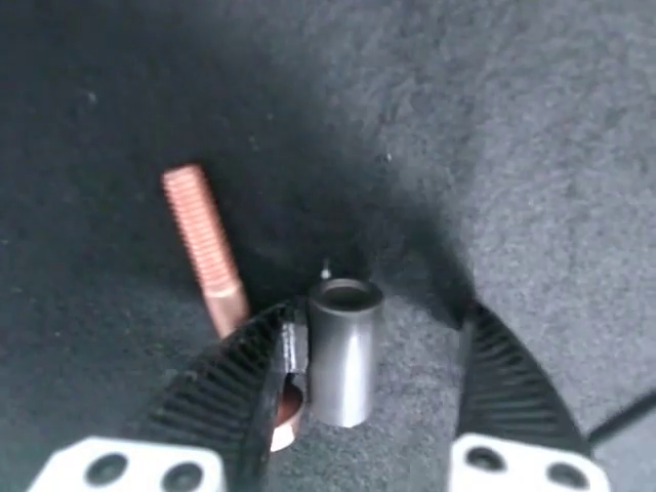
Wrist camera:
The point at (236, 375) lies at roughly 9.8 centimeters from the camera.
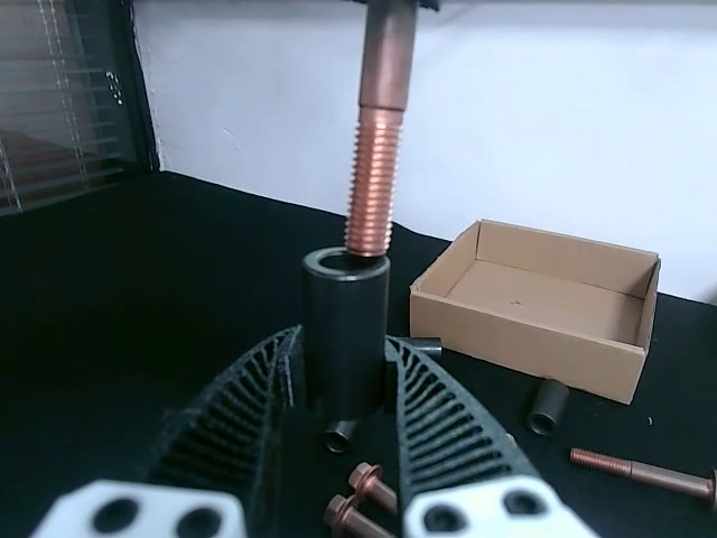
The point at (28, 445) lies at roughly 23.0 centimeters from the camera.
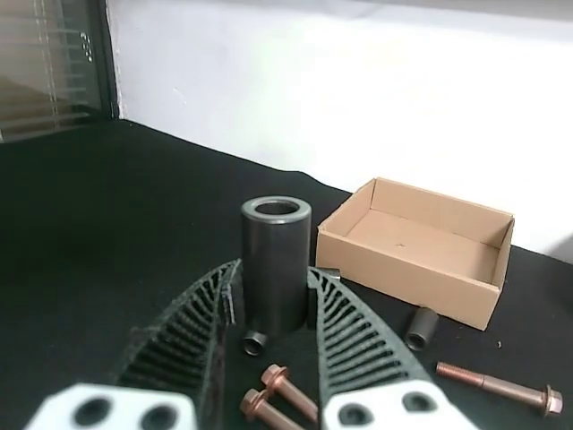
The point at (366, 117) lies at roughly 37.3 centimeters from the camera.
